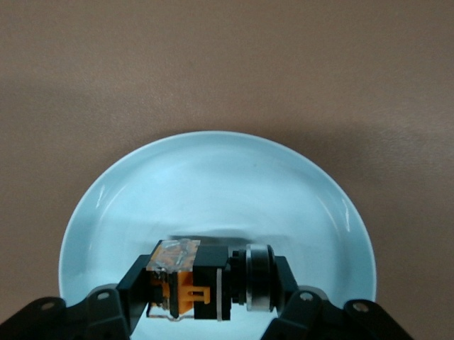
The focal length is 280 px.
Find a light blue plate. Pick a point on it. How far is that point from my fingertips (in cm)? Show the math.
Where the fingertips would meet: pixel (212, 276), depth ~ 16.4 cm
Light blue plate: pixel (240, 187), depth ~ 16.3 cm
Forward = object depth - fingertip depth = 16.3 - 16.4 = -0.1 cm
Right of the fingertips ~ 1.7 cm
Down from the fingertips ~ -5.4 cm
Distance = sqrt(forward**2 + right**2 + down**2) = sqrt((-0.1)**2 + 1.7**2 + (-5.4)**2) = 5.7 cm
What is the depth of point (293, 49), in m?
0.157
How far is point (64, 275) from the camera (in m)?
0.160
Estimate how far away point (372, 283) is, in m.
0.157
